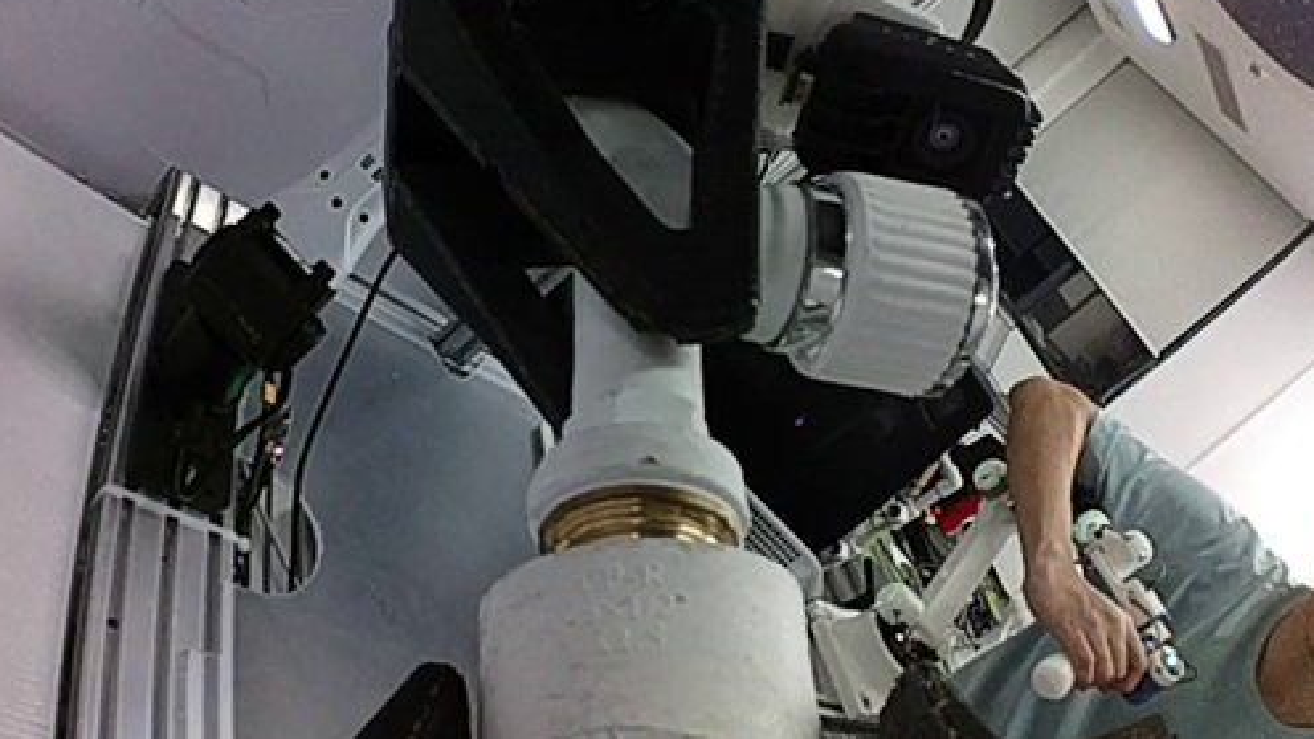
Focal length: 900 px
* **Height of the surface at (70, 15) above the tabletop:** 10.2 cm
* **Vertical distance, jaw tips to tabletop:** 40.9 cm
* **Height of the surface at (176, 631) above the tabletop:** 0.0 cm
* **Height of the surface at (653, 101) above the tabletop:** 43.4 cm
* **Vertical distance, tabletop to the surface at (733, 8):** 45.5 cm
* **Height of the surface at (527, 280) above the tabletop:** 40.1 cm
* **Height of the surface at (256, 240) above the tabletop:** 15.8 cm
